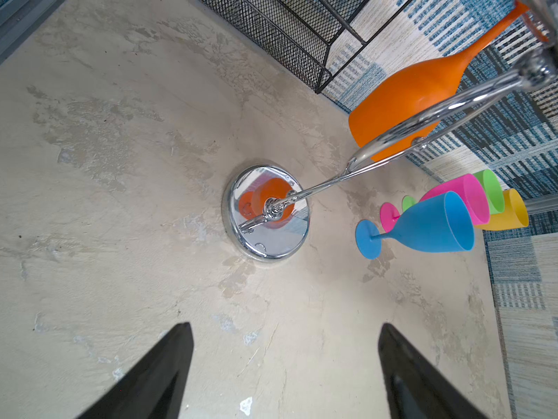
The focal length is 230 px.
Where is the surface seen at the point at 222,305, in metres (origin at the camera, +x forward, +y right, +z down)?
(0.311, -0.074, 0.116)

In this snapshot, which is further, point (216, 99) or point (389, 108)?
point (216, 99)

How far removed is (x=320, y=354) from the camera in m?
0.363

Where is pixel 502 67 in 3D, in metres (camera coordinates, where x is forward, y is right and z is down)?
(0.428, 0.425, -0.251)

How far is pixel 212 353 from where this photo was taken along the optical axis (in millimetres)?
293

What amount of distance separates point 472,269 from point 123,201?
853 millimetres

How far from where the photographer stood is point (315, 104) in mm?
501

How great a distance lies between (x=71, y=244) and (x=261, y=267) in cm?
22.1

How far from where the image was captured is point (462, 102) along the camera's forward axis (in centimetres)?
12.6

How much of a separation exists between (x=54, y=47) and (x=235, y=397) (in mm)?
458

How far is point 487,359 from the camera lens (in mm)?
592

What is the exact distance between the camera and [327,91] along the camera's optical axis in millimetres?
545

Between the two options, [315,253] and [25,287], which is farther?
[315,253]

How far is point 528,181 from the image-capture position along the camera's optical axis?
0.659 m

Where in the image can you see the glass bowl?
[406, 100]

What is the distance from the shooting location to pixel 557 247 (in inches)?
25.62

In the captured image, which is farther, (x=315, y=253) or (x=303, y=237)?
(x=315, y=253)

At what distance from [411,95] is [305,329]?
321 millimetres
